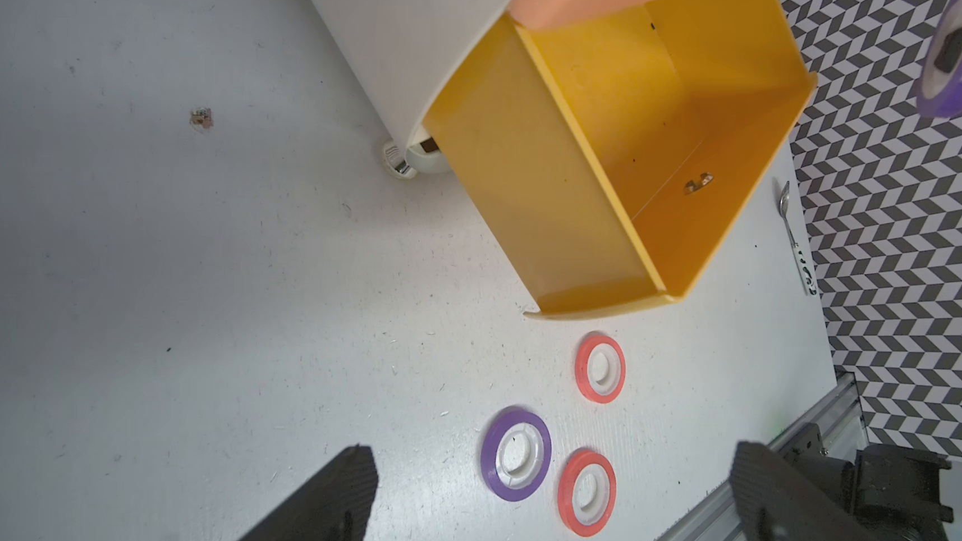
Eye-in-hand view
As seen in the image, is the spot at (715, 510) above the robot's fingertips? No.
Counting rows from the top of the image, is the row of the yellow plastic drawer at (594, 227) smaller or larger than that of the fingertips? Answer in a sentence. The row number is smaller for the yellow plastic drawer at (594, 227).
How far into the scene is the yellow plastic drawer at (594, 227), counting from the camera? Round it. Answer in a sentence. It's 5 in away.
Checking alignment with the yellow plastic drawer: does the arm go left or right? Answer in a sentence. That's right.
